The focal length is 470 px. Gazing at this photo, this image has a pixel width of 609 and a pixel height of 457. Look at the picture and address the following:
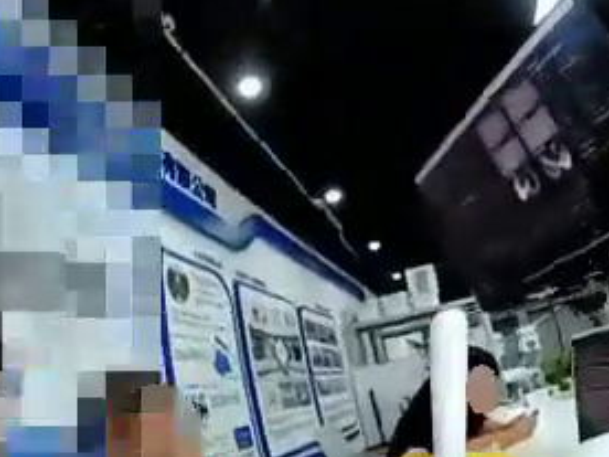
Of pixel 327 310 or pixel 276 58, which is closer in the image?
pixel 276 58

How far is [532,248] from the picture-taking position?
0.757 metres

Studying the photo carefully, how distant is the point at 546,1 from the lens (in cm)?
171.5

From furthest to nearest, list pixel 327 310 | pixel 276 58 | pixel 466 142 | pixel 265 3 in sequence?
pixel 327 310
pixel 276 58
pixel 265 3
pixel 466 142

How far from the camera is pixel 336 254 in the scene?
15.814ft

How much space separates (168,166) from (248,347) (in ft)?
3.708

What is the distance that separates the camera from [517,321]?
4.714 m

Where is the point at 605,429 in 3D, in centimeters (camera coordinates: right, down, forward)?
(50.3, 36.0, 63.0)

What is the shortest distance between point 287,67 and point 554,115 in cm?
221.1

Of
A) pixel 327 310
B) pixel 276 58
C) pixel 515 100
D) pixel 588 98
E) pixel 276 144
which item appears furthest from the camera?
pixel 327 310

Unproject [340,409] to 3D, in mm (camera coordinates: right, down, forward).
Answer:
(252, 1545, 3791)

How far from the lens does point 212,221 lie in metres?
2.785

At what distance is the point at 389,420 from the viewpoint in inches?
160.22

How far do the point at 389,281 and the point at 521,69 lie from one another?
16.420ft

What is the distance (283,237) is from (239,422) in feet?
5.828

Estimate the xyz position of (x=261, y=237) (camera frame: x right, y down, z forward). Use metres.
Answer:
(-0.319, 0.062, 3.407)

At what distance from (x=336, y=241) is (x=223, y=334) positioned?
2451 millimetres

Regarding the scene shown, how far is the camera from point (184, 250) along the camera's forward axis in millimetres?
2394

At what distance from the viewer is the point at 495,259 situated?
0.866m

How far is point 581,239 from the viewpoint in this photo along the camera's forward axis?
0.641m

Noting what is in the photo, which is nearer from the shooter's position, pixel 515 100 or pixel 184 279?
pixel 515 100

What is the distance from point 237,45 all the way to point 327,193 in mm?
1871

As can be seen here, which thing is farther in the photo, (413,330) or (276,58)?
(413,330)
